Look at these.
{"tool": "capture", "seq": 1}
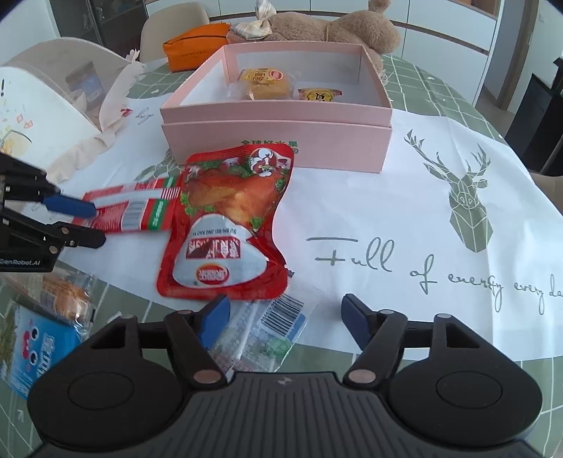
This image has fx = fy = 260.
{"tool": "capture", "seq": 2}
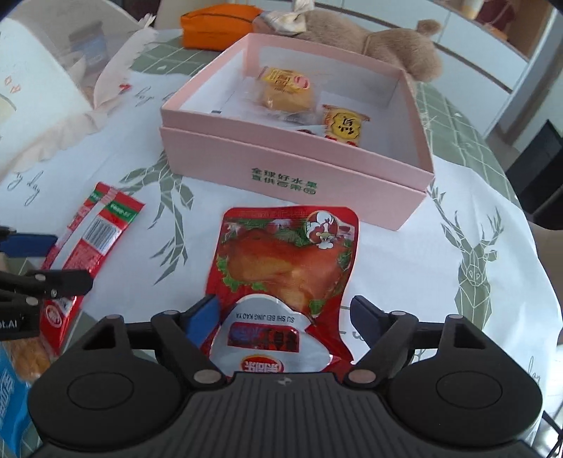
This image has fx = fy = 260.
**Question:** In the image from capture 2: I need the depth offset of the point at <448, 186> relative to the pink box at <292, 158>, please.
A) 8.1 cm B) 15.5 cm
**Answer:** A)

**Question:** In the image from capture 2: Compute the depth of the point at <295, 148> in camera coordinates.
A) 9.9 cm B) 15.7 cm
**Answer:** B)

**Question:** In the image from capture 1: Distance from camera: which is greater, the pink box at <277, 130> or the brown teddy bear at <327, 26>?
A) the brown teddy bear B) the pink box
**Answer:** A)

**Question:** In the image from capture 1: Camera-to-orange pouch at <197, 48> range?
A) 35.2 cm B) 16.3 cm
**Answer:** A)

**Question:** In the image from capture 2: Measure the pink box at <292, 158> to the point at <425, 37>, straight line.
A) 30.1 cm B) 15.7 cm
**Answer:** A)

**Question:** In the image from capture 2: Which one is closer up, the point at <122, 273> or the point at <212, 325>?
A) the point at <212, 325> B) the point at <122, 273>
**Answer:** A)

